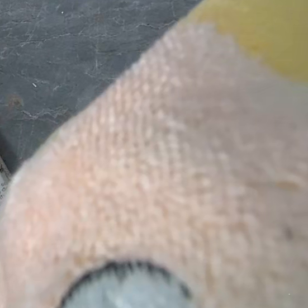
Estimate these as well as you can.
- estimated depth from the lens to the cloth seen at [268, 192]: 0.06 metres.
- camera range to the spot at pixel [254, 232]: 0.06 metres.
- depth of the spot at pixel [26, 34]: 0.34 metres.
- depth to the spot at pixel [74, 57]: 0.33 metres.
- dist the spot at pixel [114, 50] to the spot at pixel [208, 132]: 0.26 metres.
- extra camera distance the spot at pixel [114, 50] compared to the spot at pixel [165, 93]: 0.24 metres.
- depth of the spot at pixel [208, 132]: 0.07 metres.
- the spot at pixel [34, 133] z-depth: 0.32 metres.
